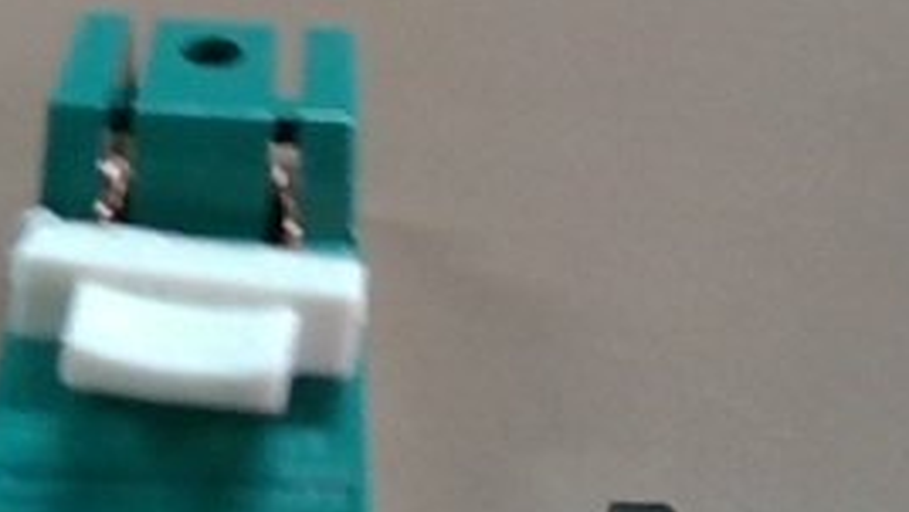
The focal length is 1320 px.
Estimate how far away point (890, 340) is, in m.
0.215
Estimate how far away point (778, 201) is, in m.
0.248
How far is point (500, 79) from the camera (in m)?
0.281
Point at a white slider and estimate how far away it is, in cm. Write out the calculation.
Location: (161, 317)
Endpoints: (12, 294), (361, 345)
Span in pixels = √((361 − 12)² + (345 − 294)²) = 353 px
Physical span ≈ 3.8 cm
Depth = focal length × physical span ÷ span in pixels = 1320 × 3.8 ÷ 353 = 14.2 cm
